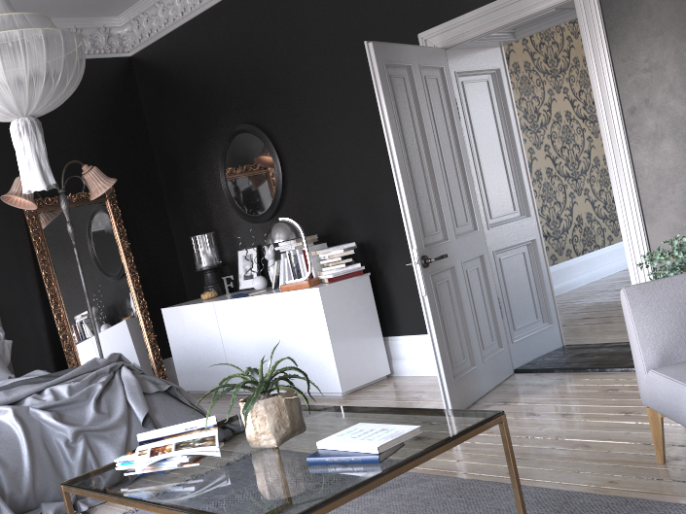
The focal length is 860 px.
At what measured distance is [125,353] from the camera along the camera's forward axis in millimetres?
8463

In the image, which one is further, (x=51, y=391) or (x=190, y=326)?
(x=190, y=326)

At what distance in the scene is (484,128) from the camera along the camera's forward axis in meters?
6.47

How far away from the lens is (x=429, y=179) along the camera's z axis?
566 cm

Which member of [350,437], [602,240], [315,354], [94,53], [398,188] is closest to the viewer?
[350,437]

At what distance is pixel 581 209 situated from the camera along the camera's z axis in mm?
10212

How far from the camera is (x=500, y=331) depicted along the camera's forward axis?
6155 millimetres

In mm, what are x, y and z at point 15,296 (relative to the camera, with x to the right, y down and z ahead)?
(-3083, 374, 7954)

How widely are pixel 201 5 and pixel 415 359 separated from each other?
383 centimetres

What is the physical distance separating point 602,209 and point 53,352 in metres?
6.52

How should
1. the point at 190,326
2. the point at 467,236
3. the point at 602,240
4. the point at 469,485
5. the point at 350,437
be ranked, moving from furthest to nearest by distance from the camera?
the point at 602,240, the point at 190,326, the point at 467,236, the point at 469,485, the point at 350,437

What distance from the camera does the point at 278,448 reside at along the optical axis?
3.26m

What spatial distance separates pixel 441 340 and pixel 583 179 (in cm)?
558

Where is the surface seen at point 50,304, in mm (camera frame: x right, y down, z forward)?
(-2790, 454, 8075)

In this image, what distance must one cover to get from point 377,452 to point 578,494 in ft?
4.29

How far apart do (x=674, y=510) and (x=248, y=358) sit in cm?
463

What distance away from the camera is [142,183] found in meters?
9.01

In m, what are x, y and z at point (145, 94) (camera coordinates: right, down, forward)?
(-2.08, -1.71, 9.04)

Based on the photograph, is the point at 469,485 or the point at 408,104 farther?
the point at 408,104

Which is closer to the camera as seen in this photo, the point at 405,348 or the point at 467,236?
the point at 467,236

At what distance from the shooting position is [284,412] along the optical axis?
329cm

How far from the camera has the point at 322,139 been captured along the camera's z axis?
7.22 metres

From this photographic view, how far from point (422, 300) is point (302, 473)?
2.60 m
